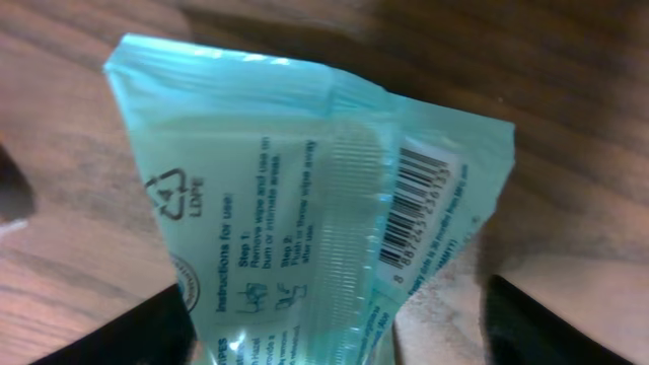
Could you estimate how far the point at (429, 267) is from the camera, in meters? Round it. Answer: It's about 0.07 meters away.
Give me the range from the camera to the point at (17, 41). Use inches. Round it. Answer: I'd estimate 3 inches.
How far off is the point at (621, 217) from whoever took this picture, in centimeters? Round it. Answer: Maybe 9 centimeters.
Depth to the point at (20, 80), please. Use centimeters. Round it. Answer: Around 9 centimeters.
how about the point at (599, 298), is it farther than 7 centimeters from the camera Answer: yes
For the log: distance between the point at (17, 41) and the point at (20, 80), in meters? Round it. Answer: Roughly 0.01 meters.
